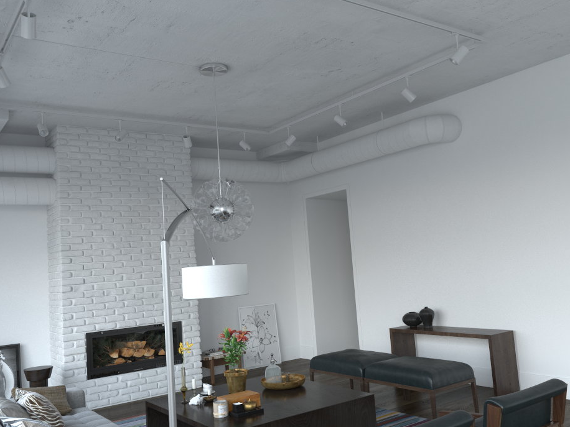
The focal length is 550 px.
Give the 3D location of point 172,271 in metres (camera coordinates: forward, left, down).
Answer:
(6.89, 1.40, 0.73)

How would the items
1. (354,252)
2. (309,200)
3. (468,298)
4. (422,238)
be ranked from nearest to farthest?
(468,298)
(422,238)
(354,252)
(309,200)

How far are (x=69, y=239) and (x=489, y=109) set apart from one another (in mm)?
4829

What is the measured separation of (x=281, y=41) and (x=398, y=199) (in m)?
3.14

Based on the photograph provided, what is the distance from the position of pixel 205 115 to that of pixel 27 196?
2.17 meters

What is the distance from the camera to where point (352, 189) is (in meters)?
7.62

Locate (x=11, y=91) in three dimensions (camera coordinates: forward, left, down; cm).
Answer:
(513, 255, -114)

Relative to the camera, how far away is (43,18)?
12.3 ft

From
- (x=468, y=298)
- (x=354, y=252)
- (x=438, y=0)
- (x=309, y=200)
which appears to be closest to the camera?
(x=438, y=0)

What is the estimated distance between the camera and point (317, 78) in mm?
5367

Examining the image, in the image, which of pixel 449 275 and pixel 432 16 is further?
pixel 449 275

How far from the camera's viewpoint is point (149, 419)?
457 centimetres

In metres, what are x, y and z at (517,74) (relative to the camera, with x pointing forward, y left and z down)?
(5.60, -2.37, -1.41)

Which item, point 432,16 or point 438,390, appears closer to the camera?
point 432,16

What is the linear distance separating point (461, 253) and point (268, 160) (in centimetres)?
355

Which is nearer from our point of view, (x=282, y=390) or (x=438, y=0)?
(x=438, y=0)

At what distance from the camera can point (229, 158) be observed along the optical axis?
826 cm

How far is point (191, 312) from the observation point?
698 centimetres

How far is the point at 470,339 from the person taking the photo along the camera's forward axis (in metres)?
6.08

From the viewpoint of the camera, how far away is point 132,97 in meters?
5.54

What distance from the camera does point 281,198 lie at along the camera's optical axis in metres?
8.73

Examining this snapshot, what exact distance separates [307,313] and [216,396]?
3.99m

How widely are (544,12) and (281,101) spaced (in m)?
2.74
